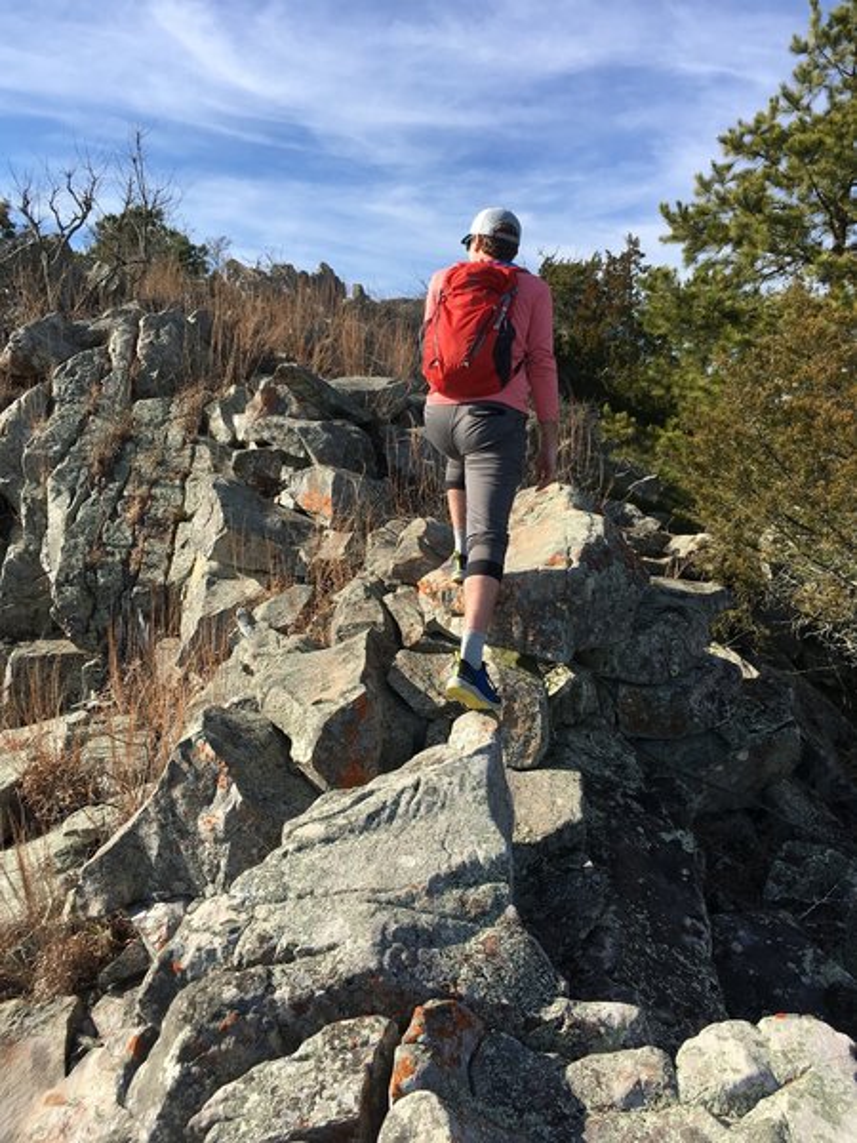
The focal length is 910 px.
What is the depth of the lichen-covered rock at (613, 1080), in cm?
229.9
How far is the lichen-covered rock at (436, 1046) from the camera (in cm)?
232.0
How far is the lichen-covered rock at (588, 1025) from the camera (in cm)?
250.0
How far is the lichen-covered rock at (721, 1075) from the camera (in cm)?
227.3
